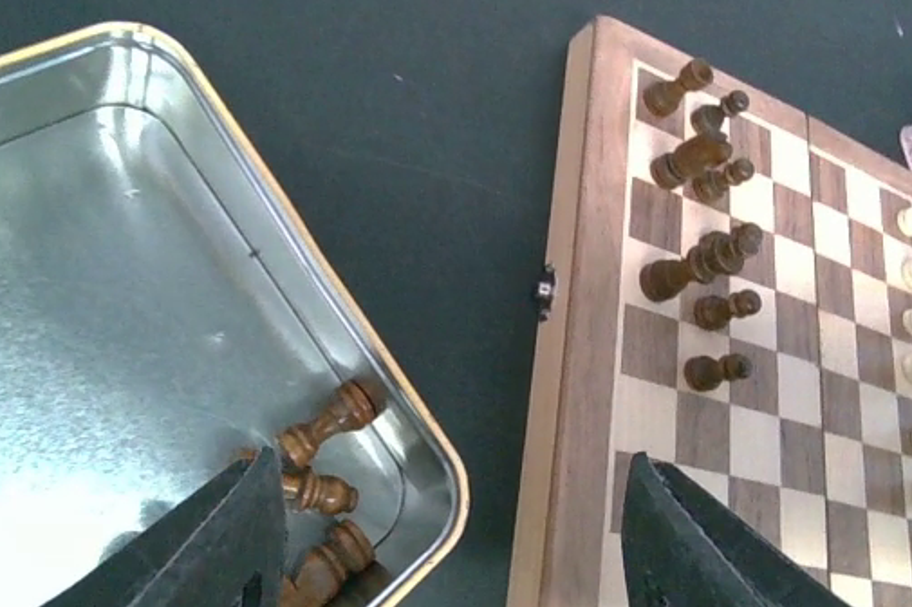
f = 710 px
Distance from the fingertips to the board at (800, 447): 280 mm.
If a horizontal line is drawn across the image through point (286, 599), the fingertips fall above it.
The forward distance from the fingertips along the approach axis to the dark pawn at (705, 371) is 176 mm.
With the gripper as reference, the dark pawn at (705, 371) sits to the right.
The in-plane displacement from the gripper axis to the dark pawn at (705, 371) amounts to 103 mm to the right and 101 mm down.
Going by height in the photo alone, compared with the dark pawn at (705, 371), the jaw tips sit lower.
